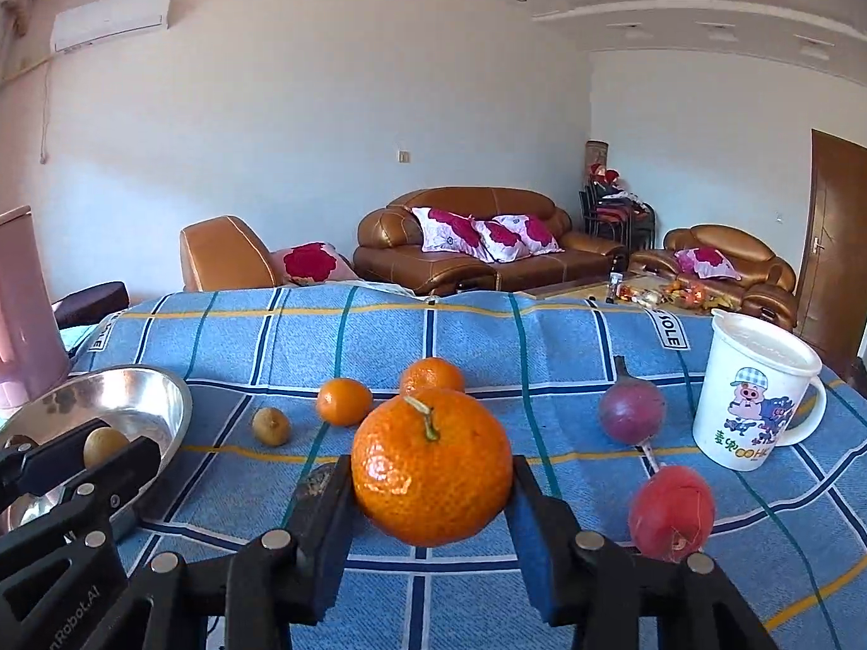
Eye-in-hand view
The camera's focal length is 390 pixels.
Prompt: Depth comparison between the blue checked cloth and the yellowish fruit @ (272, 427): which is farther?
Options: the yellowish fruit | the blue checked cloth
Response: the yellowish fruit

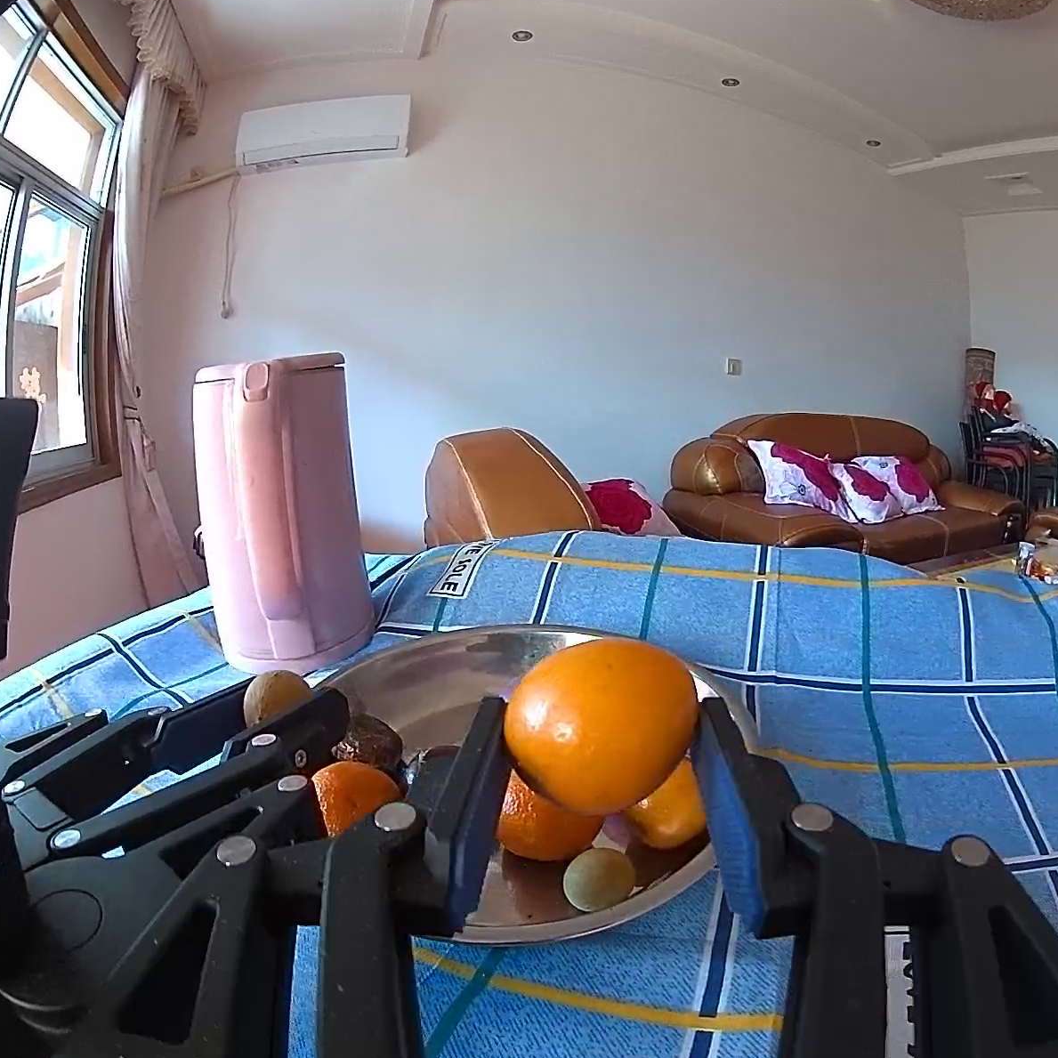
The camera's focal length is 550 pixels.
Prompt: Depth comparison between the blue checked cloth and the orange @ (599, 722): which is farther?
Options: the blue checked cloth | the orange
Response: the blue checked cloth

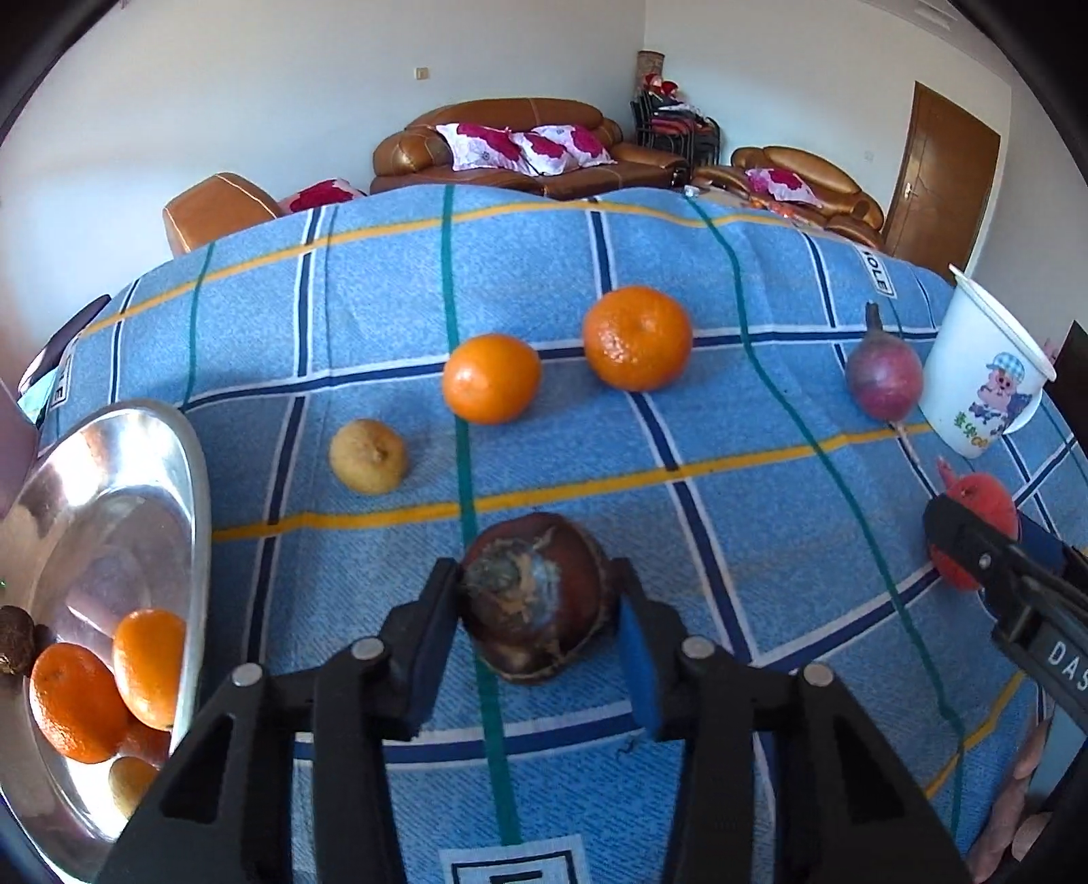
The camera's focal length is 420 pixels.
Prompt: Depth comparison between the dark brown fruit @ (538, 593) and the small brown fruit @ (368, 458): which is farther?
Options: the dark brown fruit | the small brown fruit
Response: the small brown fruit

